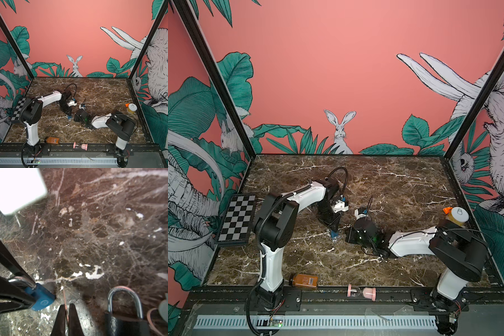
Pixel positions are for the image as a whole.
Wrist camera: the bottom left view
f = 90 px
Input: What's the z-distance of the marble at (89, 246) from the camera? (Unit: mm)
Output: About 120 millimeters
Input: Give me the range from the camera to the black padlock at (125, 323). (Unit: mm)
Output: About 82 millimeters
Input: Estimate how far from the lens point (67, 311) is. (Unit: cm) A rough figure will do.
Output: About 11 centimeters
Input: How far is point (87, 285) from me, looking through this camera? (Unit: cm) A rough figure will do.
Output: About 11 centimeters
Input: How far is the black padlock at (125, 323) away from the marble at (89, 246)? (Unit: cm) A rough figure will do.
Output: About 8 centimeters
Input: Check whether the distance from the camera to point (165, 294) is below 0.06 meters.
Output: No
